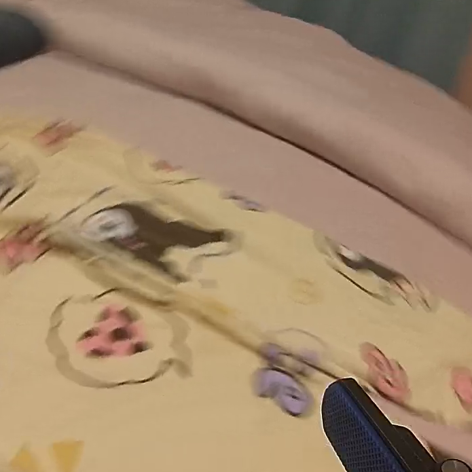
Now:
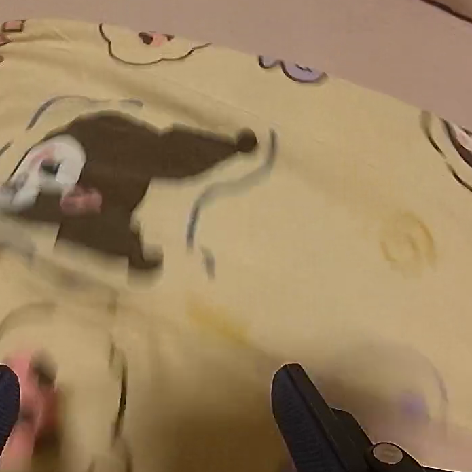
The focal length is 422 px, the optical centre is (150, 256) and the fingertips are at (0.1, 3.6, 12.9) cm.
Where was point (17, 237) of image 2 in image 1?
[107, 253]
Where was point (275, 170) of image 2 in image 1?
[236, 250]
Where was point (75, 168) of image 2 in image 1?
[131, 227]
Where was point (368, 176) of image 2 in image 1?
[283, 259]
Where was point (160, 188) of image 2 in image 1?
[179, 248]
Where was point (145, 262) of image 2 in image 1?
[177, 277]
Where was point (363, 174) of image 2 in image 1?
[281, 258]
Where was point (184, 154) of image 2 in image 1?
[188, 234]
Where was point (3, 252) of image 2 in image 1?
[98, 260]
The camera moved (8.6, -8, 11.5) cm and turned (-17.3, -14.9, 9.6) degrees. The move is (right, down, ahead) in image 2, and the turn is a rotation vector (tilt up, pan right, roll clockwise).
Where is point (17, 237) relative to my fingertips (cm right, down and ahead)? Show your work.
In image 1: (107, 253)
Lens distortion: small
Without the rotation = (107, 253) rotated by (17.3, 14.9, -9.6) degrees = (207, 119)
Shift in x = 207 - 17 = 190 px
Pixels from centre = 207 - 150 = 57 px
Depth = (focal length * move right - pixels from centre * move ahead) / shift = (422 * 8.6 - 57 * 11.5) / 190 = (3629.2 - 655.5) / 190 = 2973.7 / 190 = 15.7 cm
Right of the camera ~ -5.1 cm
Down from the camera ~ -0.7 cm
Offset = (right, down, depth) - fingertips = (-5.1, -0.7, 15.7) - (0.1, 3.6, 12.9) = (-5.2, -4.3, 2.8) cm
Would the fingertips close on that exact spot? no
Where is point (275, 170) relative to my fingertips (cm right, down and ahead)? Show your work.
In image 1: (236, 250)
Lens distortion: small
Without the rotation = (236, 250) rotated by (17.3, 14.9, -9.6) degrees = (355, 83)
Shift in y = 83 - 170 = -87 px
Pixels from centre = 83 - 256 = -173 px
Depth = (focal length * move down - pixels from centre * move ahead) / shift = (422 * (-8) - (-173) * 11.5) / (-87) = (-3376 - (-1989.5)) / (-87) = -1386.5 / (-87) = 15.9 cm
Right of the camera ~ 5.0 cm
Down from the camera ~ -3.5 cm
Offset = (right, down, depth) - fingertips = (5.0, -3.5, 15.9) - (0.1, 3.6, 12.9) = (4.9, -7.1, 3.0) cm
Would the fingertips close on that exact spot? no
